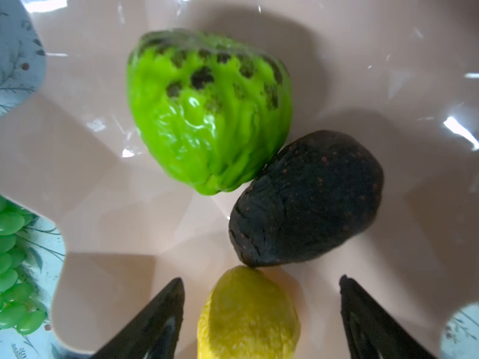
from the fingertips, is the bumpy lime-green fruit located at (207, 114) under 41 millimetres away
True or false? false
from the fingertips, is the salmon-pink fruit bowl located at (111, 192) under 53 millimetres away
True or false? false
from the fingertips, is the dark avocado under 70 millimetres away
True or false? true
from the fingertips, is the small yellow fruit located at (248, 313) under 30 millimetres away
True or false? true
